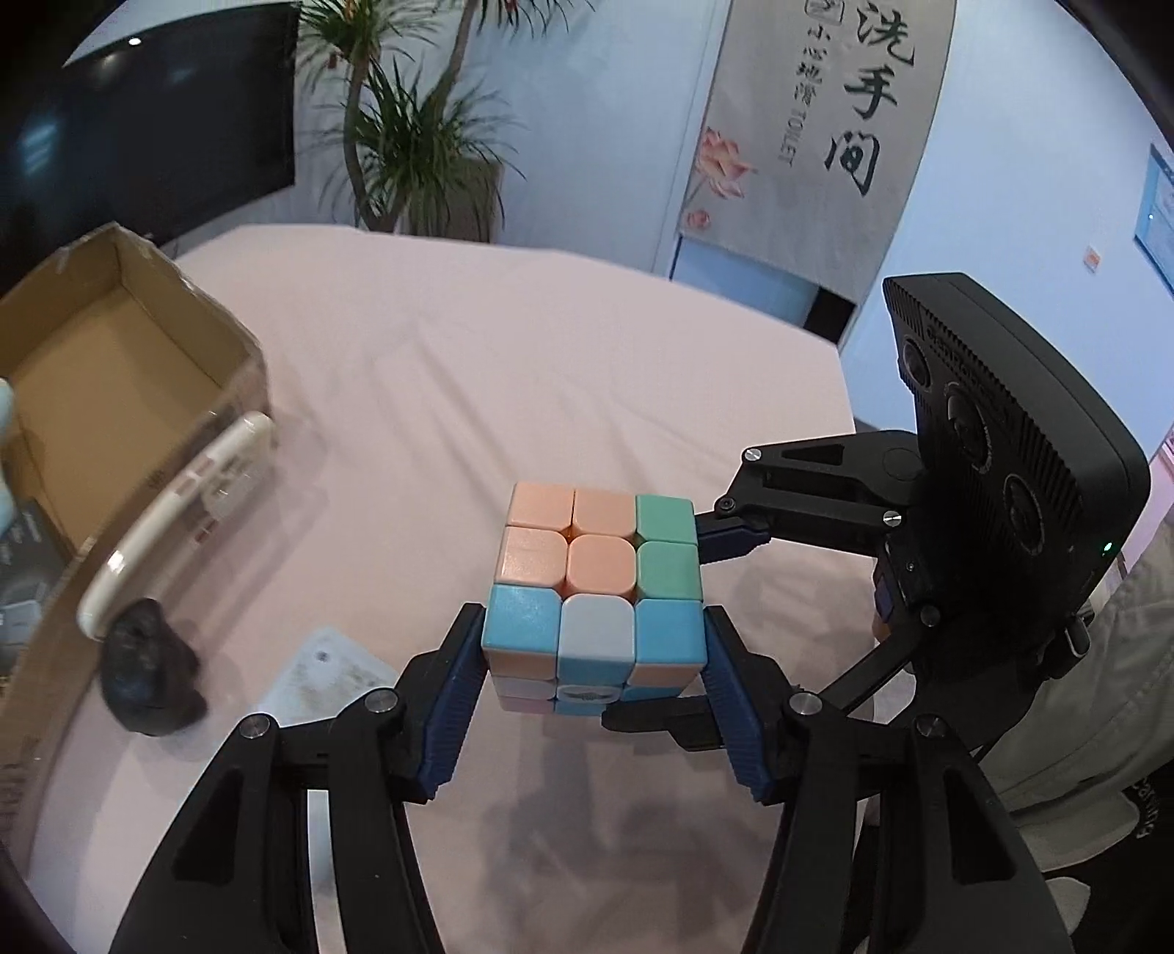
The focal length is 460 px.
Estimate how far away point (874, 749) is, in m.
0.065
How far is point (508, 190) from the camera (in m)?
1.580
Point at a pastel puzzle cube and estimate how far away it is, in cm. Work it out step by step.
Location: (593, 621)
Endpoints: (489, 597), (702, 603)
Size in the image = √((702 - 489)² + (603 - 597)²) = 213 px
Actual size ≈ 5.5 cm
Distance = focal length × actual size / size in the image = 460 × 5.5 / 213 = 11.9 cm
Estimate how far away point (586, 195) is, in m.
1.568
